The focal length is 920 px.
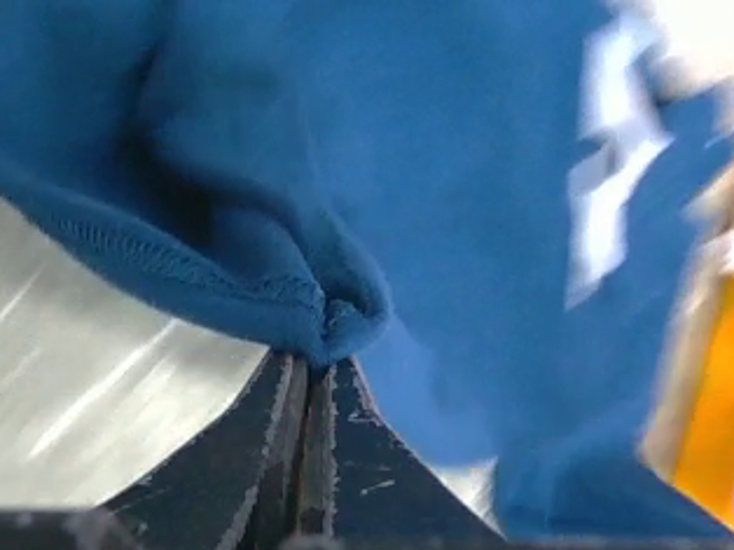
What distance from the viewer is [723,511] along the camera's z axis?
720 millimetres

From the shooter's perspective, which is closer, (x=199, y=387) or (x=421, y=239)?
(x=199, y=387)

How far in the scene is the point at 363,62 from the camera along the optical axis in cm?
35.0

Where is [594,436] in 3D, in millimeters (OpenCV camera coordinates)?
(140, 99, 566)

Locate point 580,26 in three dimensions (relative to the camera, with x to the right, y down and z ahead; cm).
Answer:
(10.8, -12.5, 45.8)

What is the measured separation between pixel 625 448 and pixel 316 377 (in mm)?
512

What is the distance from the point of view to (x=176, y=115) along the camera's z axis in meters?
0.28

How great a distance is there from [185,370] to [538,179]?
0.20 metres

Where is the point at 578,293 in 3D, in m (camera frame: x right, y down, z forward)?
(0.117, 0.010, 0.508)

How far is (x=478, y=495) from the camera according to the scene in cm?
51.8

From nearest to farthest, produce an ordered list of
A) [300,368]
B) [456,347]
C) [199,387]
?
1. [300,368]
2. [199,387]
3. [456,347]

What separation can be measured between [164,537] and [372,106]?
0.983 feet

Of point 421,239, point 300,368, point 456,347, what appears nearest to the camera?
point 300,368

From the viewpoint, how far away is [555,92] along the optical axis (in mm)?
447

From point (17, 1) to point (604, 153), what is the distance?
1.093 feet

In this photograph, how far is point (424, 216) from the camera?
0.40 metres

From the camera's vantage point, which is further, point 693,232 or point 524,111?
point 693,232

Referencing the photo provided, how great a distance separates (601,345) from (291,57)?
0.31 meters

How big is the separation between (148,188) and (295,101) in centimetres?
6.9

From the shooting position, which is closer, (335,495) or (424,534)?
(424,534)

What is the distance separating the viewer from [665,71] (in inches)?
23.16

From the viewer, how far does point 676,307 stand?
642 millimetres

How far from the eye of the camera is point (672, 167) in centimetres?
58.9
